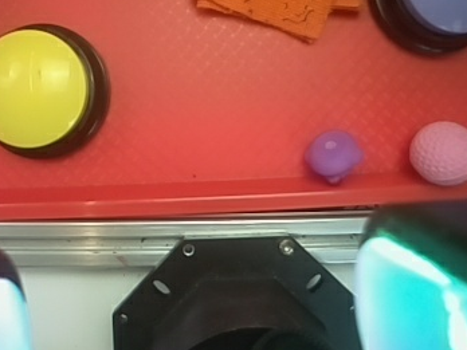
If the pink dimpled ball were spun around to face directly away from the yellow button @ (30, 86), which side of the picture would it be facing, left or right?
Right
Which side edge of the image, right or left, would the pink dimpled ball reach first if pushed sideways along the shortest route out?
Right
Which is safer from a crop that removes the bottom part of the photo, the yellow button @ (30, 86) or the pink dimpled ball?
The yellow button
